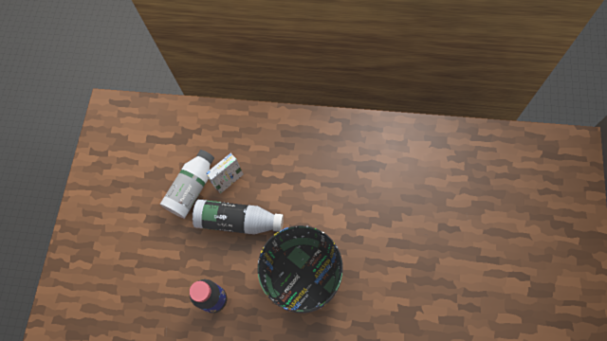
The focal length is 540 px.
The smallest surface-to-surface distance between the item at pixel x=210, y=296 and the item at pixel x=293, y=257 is 6.8cm.
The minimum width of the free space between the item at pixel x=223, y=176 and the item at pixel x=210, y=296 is 16.4cm.
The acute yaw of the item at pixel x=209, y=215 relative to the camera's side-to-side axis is 8 deg.
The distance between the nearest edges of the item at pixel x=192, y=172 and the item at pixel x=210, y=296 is 12.5cm.
